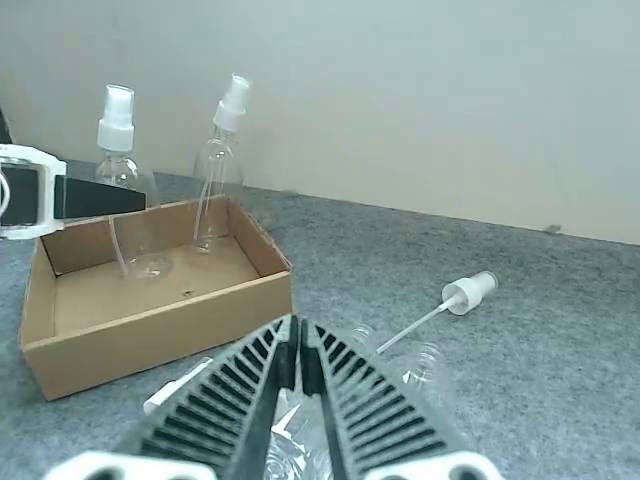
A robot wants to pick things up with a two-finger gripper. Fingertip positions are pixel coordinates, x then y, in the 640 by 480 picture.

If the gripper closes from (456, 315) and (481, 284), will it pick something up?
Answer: No

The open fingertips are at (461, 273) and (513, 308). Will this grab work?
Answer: Yes

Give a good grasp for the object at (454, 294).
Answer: [[426, 292], [467, 326]]

